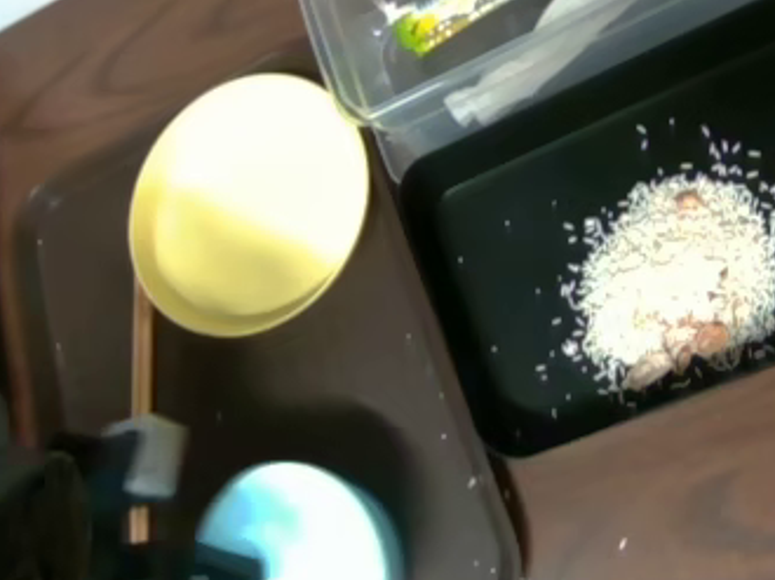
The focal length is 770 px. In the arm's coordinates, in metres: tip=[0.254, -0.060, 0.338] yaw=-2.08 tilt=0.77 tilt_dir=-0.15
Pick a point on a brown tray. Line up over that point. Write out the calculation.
Brown tray: at (329, 393)
Where the gripper would land: (659, 484)
Error right in the picture: about -0.199 m
Error up in the picture: about 0.053 m
Picture right, in the arm's axes = (cos(yaw), sin(yaw)) = (cos(-2.08), sin(-2.08)) = (-0.487, -0.873)
Picture up, in the arm's axes = (-sin(yaw), cos(yaw)) = (0.873, -0.487)
Move = error right * picture right + error up * picture up = -0.199 * (-0.487, -0.873) + 0.053 * (0.873, -0.487) = (0.143, 0.148) m
Goal = tip + move = (0.254, -0.060) + (0.143, 0.148) = (0.397, 0.088) m
Length of the move = sqrt(0.143^2 + 0.148^2) = 0.206 m
Lined up to begin with (within 0.02 m)? 0.206 >= 0.02, so no
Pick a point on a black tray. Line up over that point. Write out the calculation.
Black tray: at (773, 76)
Where the gripper would land: (659, 484)
Error right in the picture: about 0.080 m
Error up in the picture: about 0.229 m
Picture right, in the arm's axes = (cos(yaw), sin(yaw)) = (cos(-2.08), sin(-2.08)) = (-0.487, -0.873)
Picture up, in the arm's axes = (-sin(yaw), cos(yaw)) = (0.873, -0.487)
Move = error right * picture right + error up * picture up = 0.080 * (-0.487, -0.873) + 0.229 * (0.873, -0.487) = (0.161, -0.181) m
Goal = tip + move = (0.254, -0.060) + (0.161, -0.181) = (0.415, -0.241) m
Length of the move = sqrt(0.161^2 + (-0.181)^2) = 0.242 m
Lined up to begin with (within 0.02 m)? 0.242 >= 0.02, so no
